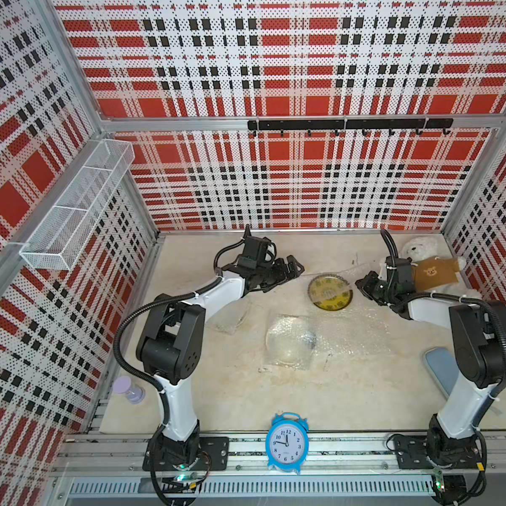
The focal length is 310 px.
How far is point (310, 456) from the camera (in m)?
0.75
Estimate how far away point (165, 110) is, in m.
0.90
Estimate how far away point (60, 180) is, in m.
0.76
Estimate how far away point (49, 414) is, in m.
0.73
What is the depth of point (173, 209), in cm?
119.2
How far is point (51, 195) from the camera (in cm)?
72.6
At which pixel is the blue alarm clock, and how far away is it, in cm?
(287, 436), 75.0 cm
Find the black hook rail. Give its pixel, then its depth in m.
(363, 125), 0.904 m
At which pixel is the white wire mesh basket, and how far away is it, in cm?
(57, 243), 69.4 cm
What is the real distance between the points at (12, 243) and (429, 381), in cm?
104.9
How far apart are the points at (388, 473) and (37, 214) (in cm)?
99.6
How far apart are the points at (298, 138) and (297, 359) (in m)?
0.67
